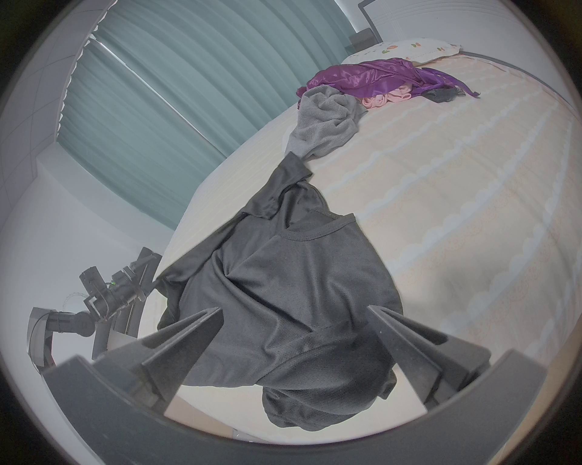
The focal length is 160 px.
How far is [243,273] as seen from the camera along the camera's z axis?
254 millimetres

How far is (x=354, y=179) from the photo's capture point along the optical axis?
22.4 centimetres

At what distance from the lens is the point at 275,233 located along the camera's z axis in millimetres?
261

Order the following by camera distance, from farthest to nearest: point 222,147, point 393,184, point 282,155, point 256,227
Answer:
point 222,147, point 282,155, point 256,227, point 393,184

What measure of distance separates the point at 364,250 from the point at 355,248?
1.1 centimetres

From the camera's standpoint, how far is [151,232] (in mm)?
1866

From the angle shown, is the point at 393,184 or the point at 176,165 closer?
the point at 393,184

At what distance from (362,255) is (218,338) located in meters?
0.252

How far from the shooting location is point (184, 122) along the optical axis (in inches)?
44.11

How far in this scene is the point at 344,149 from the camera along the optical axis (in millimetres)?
279

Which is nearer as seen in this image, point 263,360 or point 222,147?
point 263,360

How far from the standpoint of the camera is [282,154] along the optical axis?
1.444 feet

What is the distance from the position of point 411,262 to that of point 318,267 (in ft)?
0.328

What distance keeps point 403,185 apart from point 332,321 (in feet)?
0.599

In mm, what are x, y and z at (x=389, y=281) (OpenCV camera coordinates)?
(94, 46, 131)

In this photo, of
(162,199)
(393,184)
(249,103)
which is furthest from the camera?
(162,199)

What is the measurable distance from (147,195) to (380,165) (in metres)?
2.547

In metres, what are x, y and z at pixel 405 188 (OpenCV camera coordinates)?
(0.145, -0.056, 0.166)

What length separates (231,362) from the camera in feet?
0.576

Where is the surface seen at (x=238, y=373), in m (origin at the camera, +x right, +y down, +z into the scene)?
(-0.069, 0.187, 0.159)

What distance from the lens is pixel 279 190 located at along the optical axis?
288 millimetres

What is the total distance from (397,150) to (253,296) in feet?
1.049

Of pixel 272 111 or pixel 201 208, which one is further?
pixel 272 111
